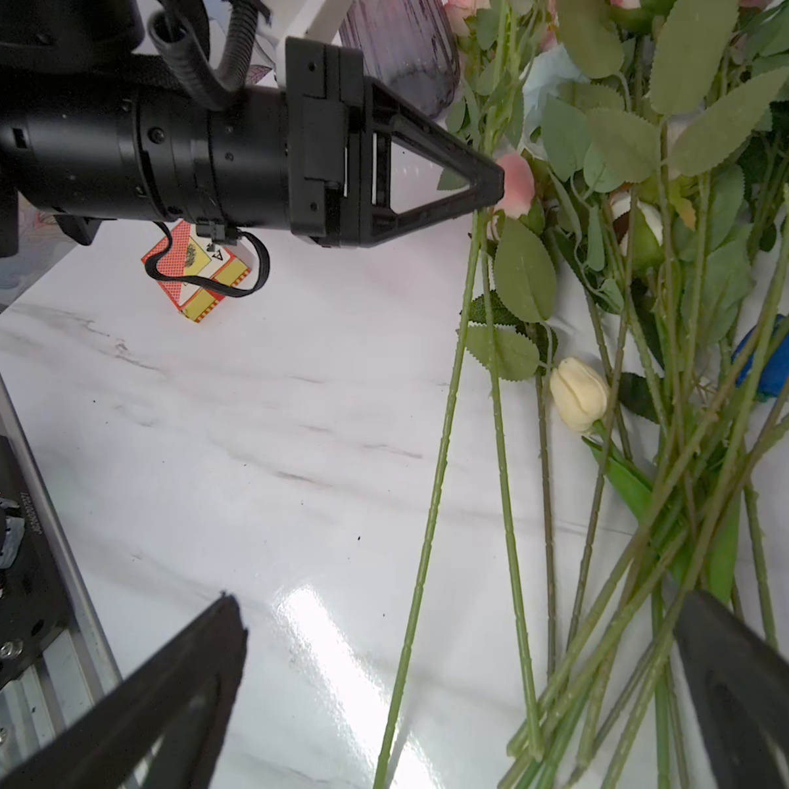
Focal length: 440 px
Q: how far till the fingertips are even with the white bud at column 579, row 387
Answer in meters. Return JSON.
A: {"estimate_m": 0.170}
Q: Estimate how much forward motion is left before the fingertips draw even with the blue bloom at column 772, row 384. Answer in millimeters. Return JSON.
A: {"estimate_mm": 158}
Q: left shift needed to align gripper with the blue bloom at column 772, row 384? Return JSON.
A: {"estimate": false}
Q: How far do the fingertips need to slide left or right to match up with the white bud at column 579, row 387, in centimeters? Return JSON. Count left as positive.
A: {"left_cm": -7.0}
